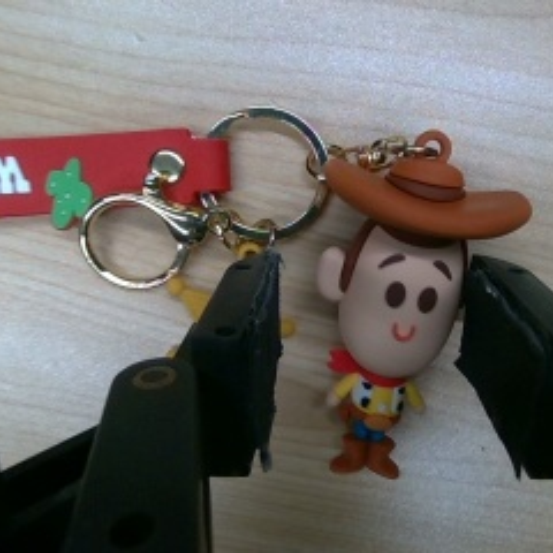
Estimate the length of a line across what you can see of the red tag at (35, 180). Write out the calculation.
Physical size ≈ 1.6 cm
Opposite edges: (34, 140), (37, 214)
Apparent size = √((37 − 34)² + (214 − 140)²) = 74 px
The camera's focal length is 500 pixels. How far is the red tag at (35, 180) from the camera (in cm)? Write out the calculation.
Depth = focal length × physical size / apparent size = 500 × 1.6 / 74 = 10.8 cm
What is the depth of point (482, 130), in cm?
12.0
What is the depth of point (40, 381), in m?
0.116
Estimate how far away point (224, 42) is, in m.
0.114
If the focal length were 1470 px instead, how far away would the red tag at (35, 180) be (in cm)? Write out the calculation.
Depth = focal length × physical size / apparent size = 1470 × 1.6 / 74 = 31.8 cm
